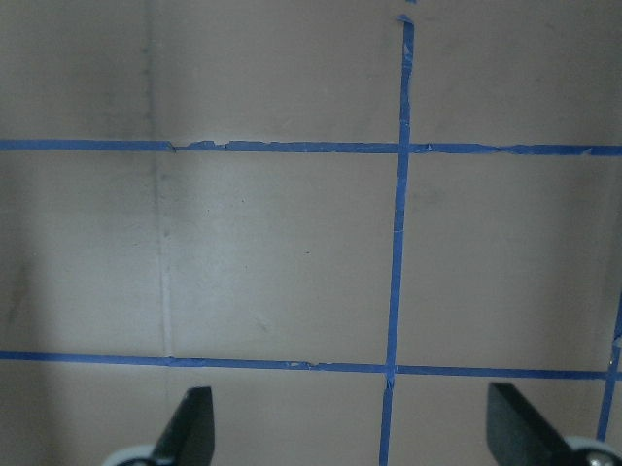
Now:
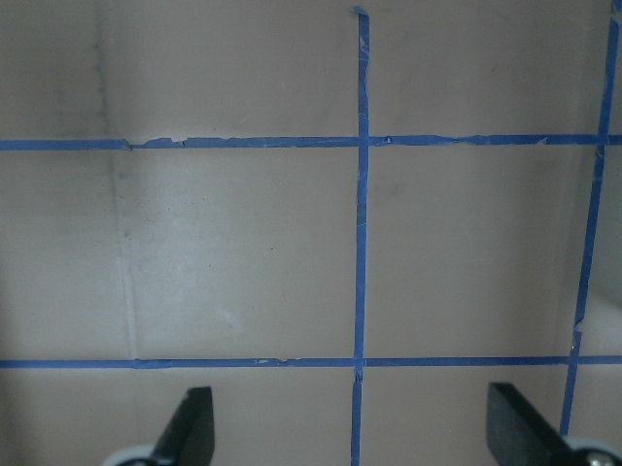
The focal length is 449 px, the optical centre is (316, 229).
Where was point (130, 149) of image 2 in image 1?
[174, 150]
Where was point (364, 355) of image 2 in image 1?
[397, 362]
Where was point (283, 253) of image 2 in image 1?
[319, 258]
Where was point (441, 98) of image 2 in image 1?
[484, 106]
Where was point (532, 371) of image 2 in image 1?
[567, 385]
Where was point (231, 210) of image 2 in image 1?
[269, 213]
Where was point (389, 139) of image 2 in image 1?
[430, 146]
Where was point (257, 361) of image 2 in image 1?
[288, 364]
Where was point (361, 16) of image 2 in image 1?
[406, 23]
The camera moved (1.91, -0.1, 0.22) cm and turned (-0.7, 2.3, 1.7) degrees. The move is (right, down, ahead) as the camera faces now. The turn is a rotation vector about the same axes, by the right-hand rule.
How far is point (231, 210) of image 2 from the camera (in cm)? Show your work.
Same point in image 1: (269, 213)
Lens distortion: small
With the camera's turn undone = (269, 213) rotated by (0.7, -2.3, -1.7) degrees = (250, 209)
Parallax in x = 250 − 231 = 19 px
Pixels from centre = 250 − 316 = -66 px
Depth = (focal length × move right − pixels from centre × move ahead) ÷ parallax = (449 × 1.91 − (-66) × 0.22) ÷ 19 = (857.59 − (-14.52)) ÷ 19 = 872.11 ÷ 19 = 45.9 cm
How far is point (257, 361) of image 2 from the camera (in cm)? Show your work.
Same point in image 1: (288, 364)
Lens distortion: small
With the camera's turn undone = (288, 364) rotated by (0.7, -2.3, -1.7) degrees = (274, 359)
Parallax in x = 274 − 257 = 17 px
Pixels from centre = 274 − 316 = -42 px
Depth = (focal length × move right − pixels from centre × move ahead) ÷ parallax = (449 × 1.91 − (-42) × 0.22) ÷ 17 = (857.59 − (-9.24)) ÷ 17 = 866.83 ÷ 17 = 51.0 cm
